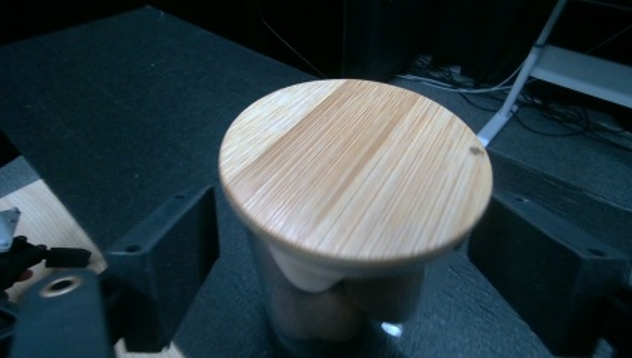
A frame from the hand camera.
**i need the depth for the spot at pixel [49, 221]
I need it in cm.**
Approximately 40.5 centimetres.

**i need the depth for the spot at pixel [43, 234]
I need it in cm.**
Approximately 39.2 centimetres.

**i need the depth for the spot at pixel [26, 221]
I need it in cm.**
Approximately 40.4 centimetres.

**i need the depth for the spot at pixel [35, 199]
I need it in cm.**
Approximately 42.8 centimetres.

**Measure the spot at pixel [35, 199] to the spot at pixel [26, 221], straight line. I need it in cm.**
Just about 3.7 centimetres.

